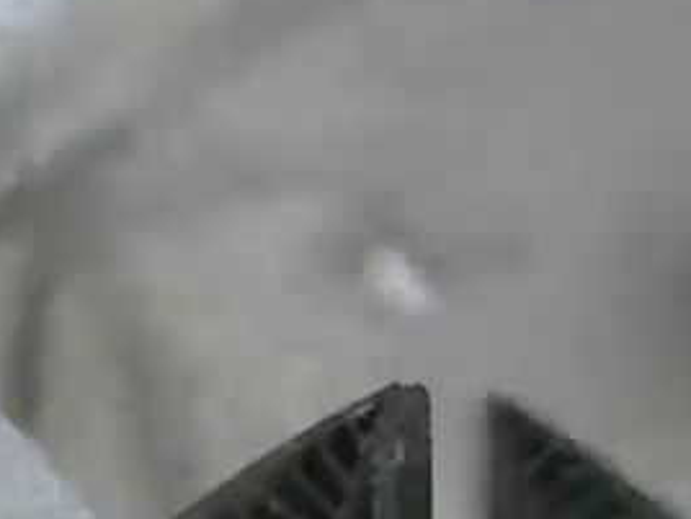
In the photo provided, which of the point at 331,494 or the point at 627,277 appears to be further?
the point at 627,277

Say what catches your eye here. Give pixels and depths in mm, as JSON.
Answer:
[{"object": "olive shirt", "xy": [643, 130], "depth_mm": 185}]

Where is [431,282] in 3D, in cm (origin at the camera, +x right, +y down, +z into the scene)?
(1.4, 0.4, 19.6)

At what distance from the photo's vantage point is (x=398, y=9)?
0.185m

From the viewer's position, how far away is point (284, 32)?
0.188 metres

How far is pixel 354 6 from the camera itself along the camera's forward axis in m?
0.185

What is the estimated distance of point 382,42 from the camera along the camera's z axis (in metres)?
0.186

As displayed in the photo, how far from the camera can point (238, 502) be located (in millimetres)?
112

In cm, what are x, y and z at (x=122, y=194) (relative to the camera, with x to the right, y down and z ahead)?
(-3.6, -1.1, 19.7)

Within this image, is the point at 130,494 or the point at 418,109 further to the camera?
the point at 130,494

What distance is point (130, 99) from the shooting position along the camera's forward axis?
0.193 meters

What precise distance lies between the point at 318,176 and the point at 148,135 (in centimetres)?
2.8

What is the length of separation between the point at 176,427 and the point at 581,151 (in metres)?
0.084

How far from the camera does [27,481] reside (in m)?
0.213

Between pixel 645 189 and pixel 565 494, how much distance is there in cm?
8.7

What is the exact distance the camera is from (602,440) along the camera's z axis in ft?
0.655

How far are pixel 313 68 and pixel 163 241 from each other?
0.038 metres

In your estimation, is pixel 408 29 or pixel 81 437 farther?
pixel 81 437
